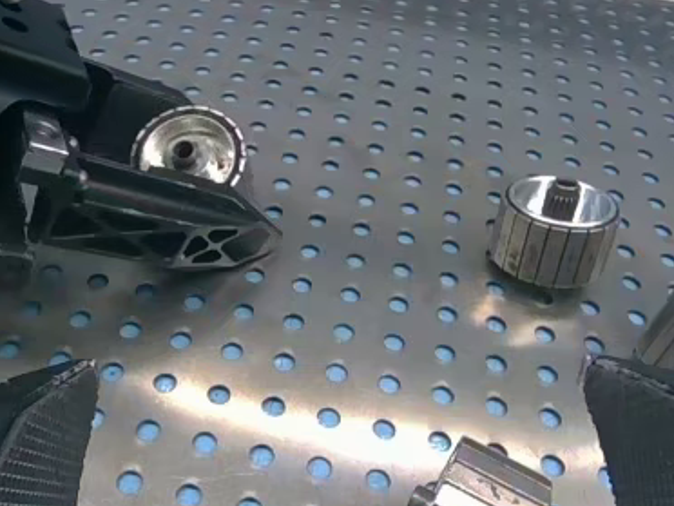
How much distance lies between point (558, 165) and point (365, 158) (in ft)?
0.286

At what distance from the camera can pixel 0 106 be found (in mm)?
172

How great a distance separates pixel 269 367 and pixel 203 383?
0.022 meters

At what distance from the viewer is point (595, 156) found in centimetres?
33.9

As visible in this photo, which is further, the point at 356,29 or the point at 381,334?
the point at 356,29

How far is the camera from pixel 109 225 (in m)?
0.206

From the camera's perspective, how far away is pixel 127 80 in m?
0.241

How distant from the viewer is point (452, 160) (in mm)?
322

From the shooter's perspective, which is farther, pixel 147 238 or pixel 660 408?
pixel 147 238

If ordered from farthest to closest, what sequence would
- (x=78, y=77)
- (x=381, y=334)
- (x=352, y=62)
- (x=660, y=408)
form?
(x=352, y=62) → (x=381, y=334) → (x=78, y=77) → (x=660, y=408)

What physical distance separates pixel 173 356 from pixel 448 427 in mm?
90

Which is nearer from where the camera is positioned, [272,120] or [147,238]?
[147,238]

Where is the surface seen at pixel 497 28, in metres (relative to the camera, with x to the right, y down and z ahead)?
(0.086, -0.122, 0.409)

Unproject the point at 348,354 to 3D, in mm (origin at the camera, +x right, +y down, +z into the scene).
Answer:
(3, 34, 238)

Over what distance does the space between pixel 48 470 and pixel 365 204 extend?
0.736 ft

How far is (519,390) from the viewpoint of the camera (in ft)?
0.789

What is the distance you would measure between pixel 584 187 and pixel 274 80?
0.494ft

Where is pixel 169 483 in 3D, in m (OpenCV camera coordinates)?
(-0.048, 0.066, 0.197)

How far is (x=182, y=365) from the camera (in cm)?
22.4

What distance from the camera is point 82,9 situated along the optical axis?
0.363 meters

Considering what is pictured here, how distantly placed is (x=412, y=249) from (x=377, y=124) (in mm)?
80

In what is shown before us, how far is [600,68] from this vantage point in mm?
398

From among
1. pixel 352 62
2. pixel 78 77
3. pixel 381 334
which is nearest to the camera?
pixel 78 77
